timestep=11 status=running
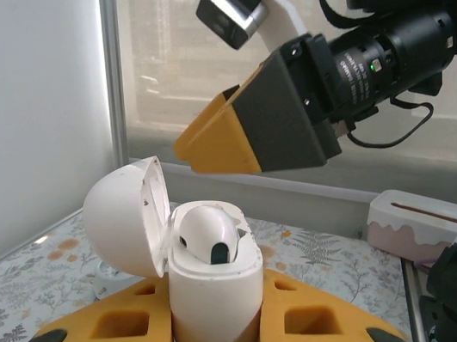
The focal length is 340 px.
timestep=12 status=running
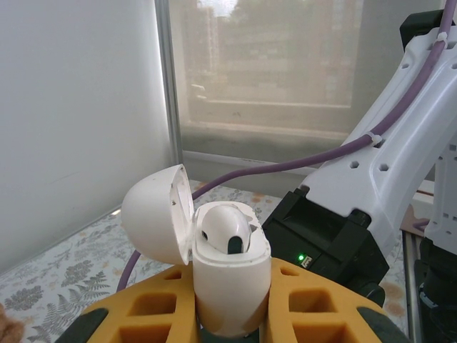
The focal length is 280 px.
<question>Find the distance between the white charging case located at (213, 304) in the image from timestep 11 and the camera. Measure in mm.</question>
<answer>About 64 millimetres</answer>
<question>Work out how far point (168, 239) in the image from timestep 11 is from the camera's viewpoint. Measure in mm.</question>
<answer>About 78 millimetres</answer>
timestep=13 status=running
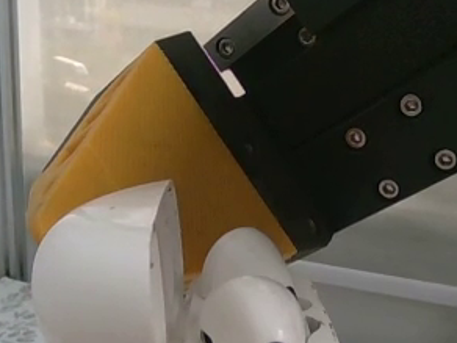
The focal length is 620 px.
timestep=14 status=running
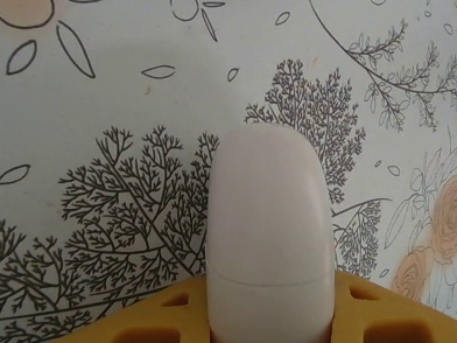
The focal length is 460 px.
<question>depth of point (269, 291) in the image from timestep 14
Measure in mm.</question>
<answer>About 66 millimetres</answer>
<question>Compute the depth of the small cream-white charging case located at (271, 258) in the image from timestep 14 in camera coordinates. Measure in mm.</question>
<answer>About 67 millimetres</answer>
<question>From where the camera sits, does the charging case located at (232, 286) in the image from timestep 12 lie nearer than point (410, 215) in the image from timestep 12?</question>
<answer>Yes</answer>
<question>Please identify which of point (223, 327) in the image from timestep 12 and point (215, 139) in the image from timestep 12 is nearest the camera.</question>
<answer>Point (223, 327) in the image from timestep 12</answer>
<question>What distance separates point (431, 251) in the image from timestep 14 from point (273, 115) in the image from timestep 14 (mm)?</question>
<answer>About 114 millimetres</answer>
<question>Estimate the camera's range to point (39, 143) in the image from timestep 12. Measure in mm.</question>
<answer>About 650 millimetres</answer>
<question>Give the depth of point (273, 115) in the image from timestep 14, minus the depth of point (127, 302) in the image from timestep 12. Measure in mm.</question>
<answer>50 millimetres</answer>
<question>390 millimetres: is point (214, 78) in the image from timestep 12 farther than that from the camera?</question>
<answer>Yes</answer>
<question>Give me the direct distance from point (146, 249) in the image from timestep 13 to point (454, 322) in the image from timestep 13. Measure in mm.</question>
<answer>About 821 millimetres</answer>
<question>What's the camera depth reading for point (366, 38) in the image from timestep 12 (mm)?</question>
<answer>About 693 millimetres</answer>
